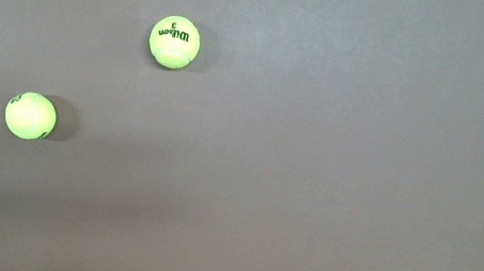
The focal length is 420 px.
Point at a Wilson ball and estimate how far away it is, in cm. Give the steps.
Position in the image: (174, 42)
Endpoints: (174, 16), (174, 68)
Apparent size = 68 − 16 = 52 px
True size ≈ 6.7 cm
Distance = focal length × true size / apparent size = 420 × 6.7 / 52 = 54.1 cm
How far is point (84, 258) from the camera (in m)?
0.681
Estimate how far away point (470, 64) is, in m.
0.590
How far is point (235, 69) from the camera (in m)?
0.602
